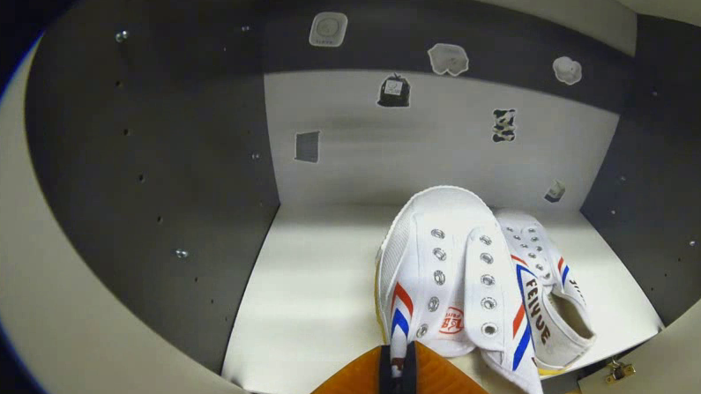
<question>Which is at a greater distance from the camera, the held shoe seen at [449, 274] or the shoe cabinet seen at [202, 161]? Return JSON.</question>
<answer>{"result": "shoe cabinet"}</answer>
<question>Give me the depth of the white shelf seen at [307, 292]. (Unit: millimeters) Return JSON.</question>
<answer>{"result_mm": 281}</answer>
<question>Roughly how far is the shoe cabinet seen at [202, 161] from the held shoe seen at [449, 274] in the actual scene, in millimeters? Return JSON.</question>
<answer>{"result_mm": 214}</answer>
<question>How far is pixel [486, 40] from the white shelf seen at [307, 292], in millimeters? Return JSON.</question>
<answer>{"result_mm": 399}</answer>
